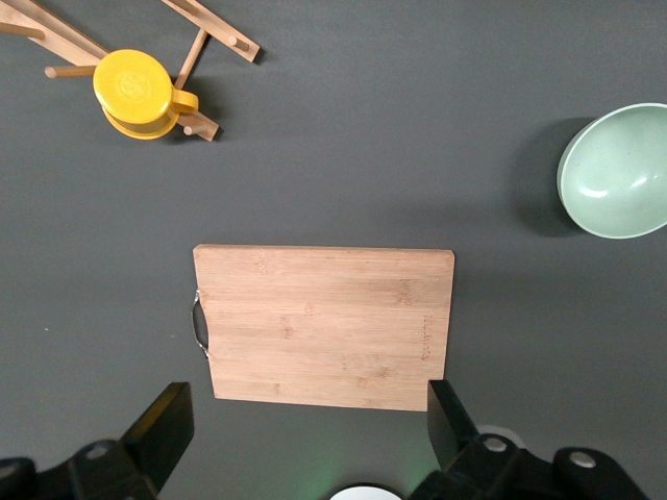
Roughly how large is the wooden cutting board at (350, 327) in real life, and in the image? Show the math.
Physical size ≈ 32.4 cm
Opposite edges: (207, 324), (446, 330)
Apparent size = √((446 − 207)² + (330 − 324)²) = 239 px
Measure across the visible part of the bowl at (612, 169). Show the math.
Physical size ≈ 12.9 cm
Opposite edges: (612, 111), (612, 238)
Apparent size = 238 − 111 = 127 px
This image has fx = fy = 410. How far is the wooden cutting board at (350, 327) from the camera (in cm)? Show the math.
Depth = focal length × physical size / apparent size = 410 × 32.4 / 239 = 55.6 cm
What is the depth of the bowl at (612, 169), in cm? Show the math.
Depth = focal length × physical size / apparent size = 410 × 12.9 / 127 = 41.6 cm
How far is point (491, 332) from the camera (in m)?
0.53
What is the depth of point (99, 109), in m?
0.48
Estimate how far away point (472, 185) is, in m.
0.47
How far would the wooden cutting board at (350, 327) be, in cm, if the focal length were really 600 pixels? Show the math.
Depth = focal length × physical size / apparent size = 600 × 32.4 / 239 = 81.3 cm
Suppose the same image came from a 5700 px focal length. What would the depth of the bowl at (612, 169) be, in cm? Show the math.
Depth = focal length × physical size / apparent size = 5700 × 12.9 / 127 = 579.0 cm
